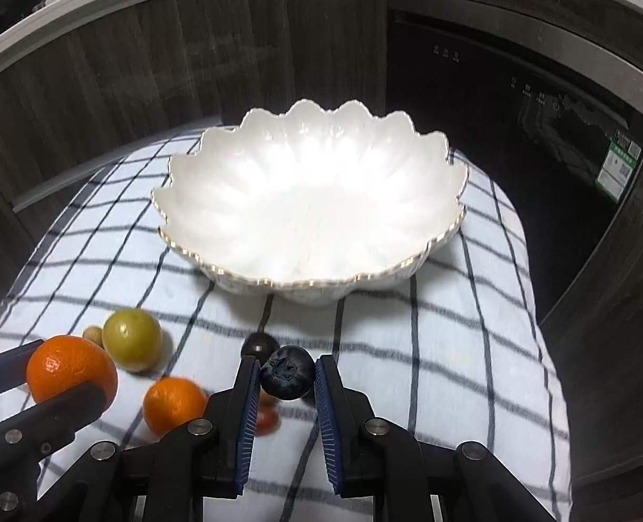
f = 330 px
<question>Is the spot at (473,391) set back farther from the camera than the spot at (15,243)? Yes or no?</question>
<answer>No</answer>
<question>Is the spot at (383,150) set back farther from the camera than the spot at (176,311)? Yes or no?</question>
<answer>Yes</answer>
<question>Is the spot at (179,275) set back farther from the camera than the spot at (60,357)? Yes or no?</question>
<answer>Yes</answer>
<question>Estimate the camera's range to the spot at (118,419). [centimeters]</question>
<answer>18.6 centimeters</answer>
<question>What's the as-the-crow-flies distance from the spot at (383,150) to the spot at (60,357) in centimeters?</question>
<answer>35.1 centimeters</answer>
<question>Length of the straight line joining the spot at (473,391) and the spot at (15,243) in centimeters?</question>
<answer>101.1 centimeters</answer>
<question>what is distance between the spot at (179,275) and the spot at (118,419)
[centimeters]</question>
<answer>14.2 centimeters</answer>
